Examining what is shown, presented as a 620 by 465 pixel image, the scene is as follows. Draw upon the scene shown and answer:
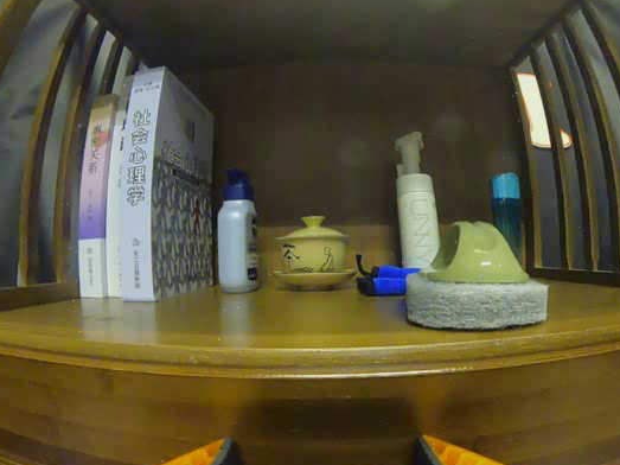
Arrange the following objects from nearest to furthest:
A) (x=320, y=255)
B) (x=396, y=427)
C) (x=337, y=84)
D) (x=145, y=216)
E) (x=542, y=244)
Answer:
(x=396, y=427)
(x=145, y=216)
(x=320, y=255)
(x=542, y=244)
(x=337, y=84)

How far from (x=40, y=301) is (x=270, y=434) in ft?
0.867

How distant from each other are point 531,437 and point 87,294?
382mm

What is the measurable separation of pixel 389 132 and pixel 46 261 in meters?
0.454

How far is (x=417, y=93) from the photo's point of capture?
1.710ft

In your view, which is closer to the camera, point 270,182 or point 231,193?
point 231,193

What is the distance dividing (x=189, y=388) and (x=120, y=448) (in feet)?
0.185

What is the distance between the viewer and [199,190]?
0.441m

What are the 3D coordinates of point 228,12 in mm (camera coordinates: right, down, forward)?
(-99, -309, 390)

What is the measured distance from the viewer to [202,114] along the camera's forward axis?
0.446 m

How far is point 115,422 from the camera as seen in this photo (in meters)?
0.136

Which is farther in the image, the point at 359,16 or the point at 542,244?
the point at 542,244

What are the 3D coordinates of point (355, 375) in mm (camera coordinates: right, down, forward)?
(16, 60, 133)

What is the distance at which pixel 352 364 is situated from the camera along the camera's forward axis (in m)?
0.140

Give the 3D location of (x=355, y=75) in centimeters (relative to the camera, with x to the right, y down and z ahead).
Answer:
(6.3, -26.8, 52.8)

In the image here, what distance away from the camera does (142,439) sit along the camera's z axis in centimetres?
13.4

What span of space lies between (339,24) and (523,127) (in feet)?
0.984

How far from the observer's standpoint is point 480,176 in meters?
0.507

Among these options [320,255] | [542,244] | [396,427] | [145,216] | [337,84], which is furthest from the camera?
[337,84]

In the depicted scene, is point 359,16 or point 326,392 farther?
point 359,16

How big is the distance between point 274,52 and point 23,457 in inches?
22.93

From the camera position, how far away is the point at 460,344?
0.143m

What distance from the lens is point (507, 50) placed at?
1.472 ft
